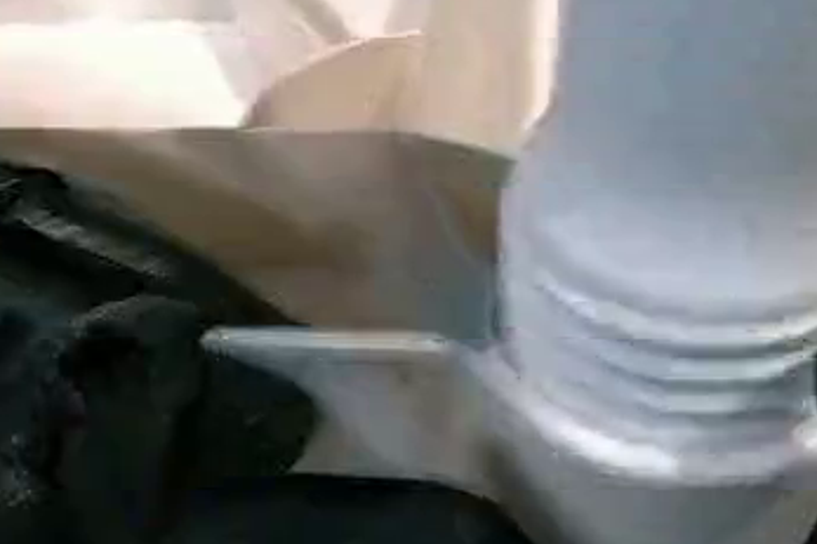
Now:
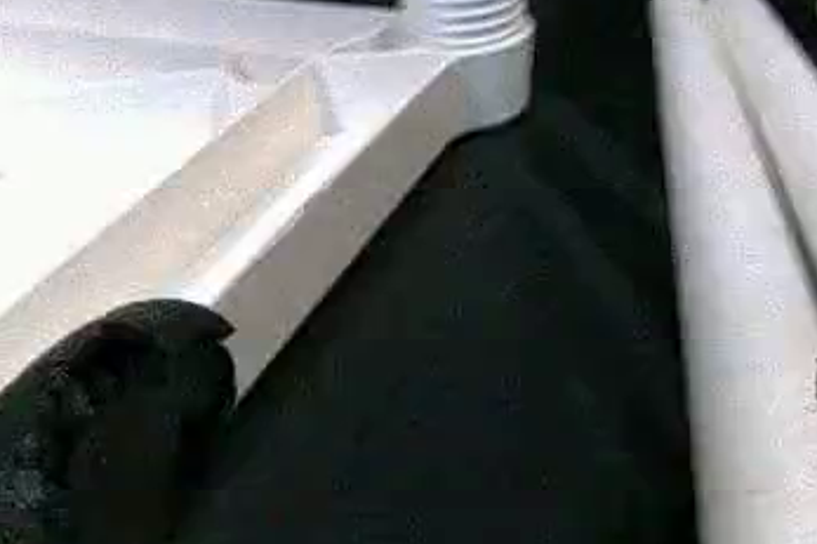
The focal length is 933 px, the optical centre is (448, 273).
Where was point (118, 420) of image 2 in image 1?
on the gripper
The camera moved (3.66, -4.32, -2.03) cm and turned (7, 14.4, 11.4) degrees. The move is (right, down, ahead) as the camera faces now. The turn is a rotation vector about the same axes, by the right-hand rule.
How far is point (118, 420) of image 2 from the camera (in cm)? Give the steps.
Same point in image 1: it moves with the camera, so can't triangulate
Estimated depth ≈ 7.9 cm
